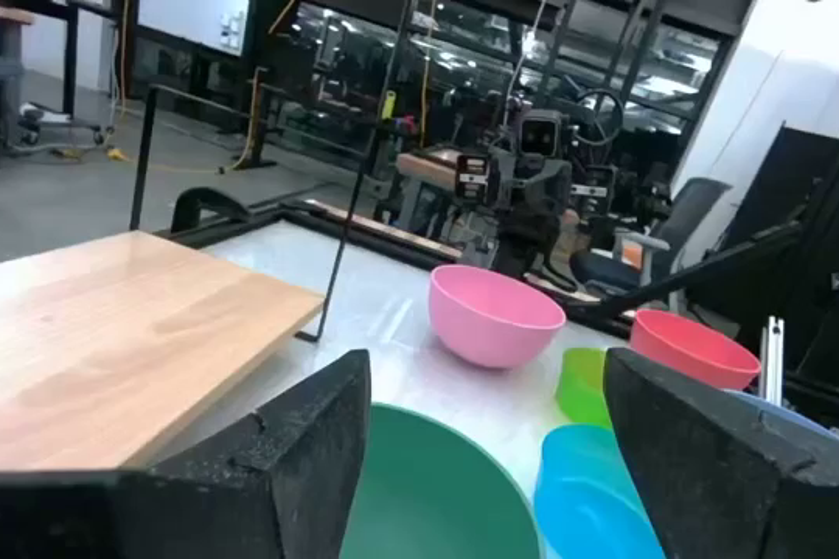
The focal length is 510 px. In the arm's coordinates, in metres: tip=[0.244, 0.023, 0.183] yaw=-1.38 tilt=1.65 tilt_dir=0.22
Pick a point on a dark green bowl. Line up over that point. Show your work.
Dark green bowl: at (438, 482)
Going straight down, the gripper lands: below the picture
Gap right in the picture ≈ 0.028 m
Gap up in the picture ≈ 0.150 m
Picture right, in the arm's axes = (cos(yaw), sin(yaw)) = (cos(-1.38), sin(-1.38)) = (0.190, -0.982)
Picture up, in the arm's axes = (-sin(yaw), cos(yaw)) = (0.982, 0.190)
Move = gap right × picture right + gap up × picture up = 0.028 × (0.190, -0.982) + 0.150 × (0.982, 0.190) = (0.153, 0.001) m
Target = tip + move = (0.244, 0.023) + (0.153, 0.001) = (0.397, 0.024) m
Distance to move = √(0.153² + 0.001²) = 0.153 m
Lined up already (within 0.02 m)? 0.153 ≥ 0.02, so no
